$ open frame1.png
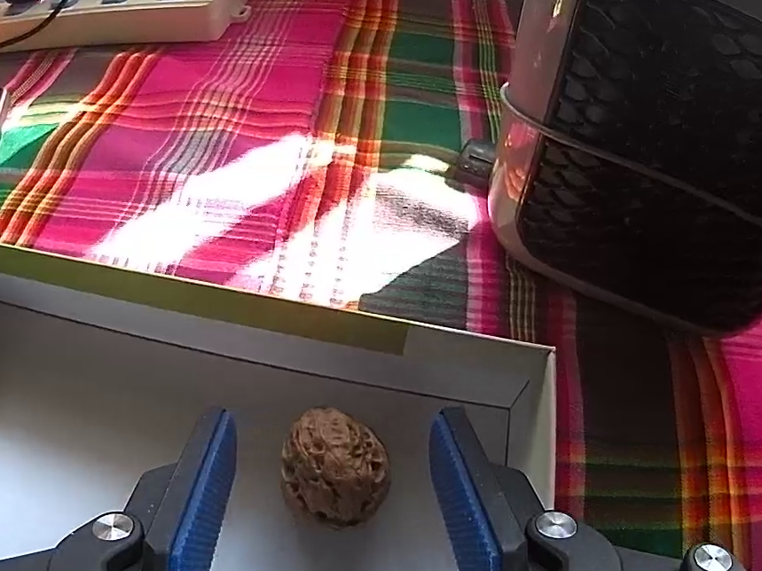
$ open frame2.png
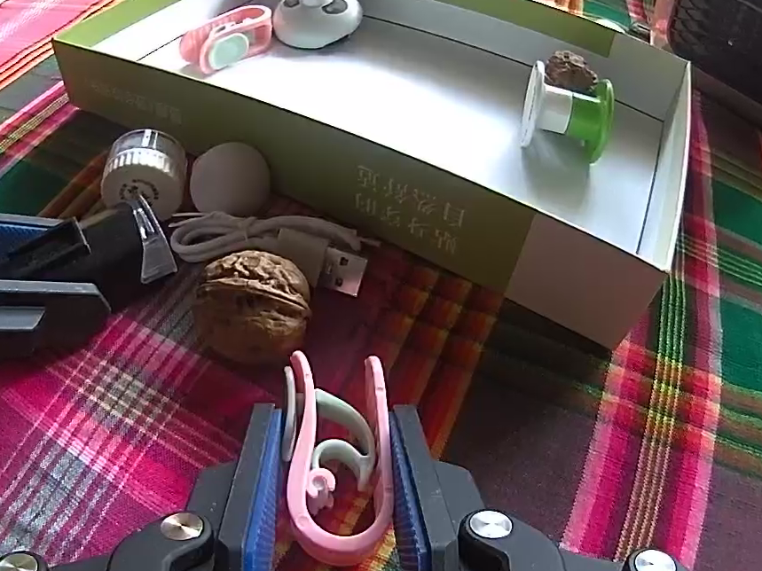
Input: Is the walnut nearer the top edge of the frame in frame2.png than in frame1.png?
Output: Yes.
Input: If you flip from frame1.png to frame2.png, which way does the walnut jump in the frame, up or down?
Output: Up.
